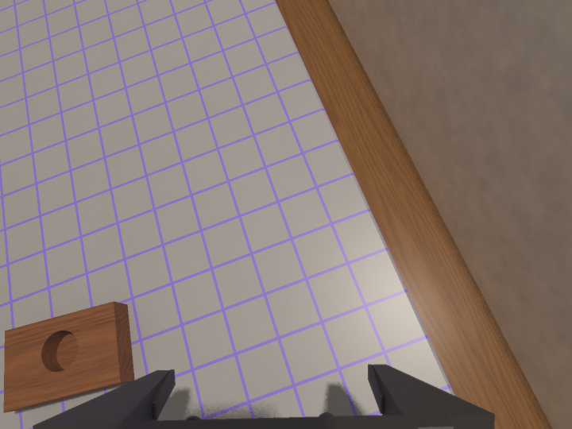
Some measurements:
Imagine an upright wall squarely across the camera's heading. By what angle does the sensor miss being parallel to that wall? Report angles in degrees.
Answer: 69
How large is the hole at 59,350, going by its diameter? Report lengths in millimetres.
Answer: 23
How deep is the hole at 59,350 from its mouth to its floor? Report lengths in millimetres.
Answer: 13
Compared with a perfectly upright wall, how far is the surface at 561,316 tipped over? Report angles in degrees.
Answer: 0
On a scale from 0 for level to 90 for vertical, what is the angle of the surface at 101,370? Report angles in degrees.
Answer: 0
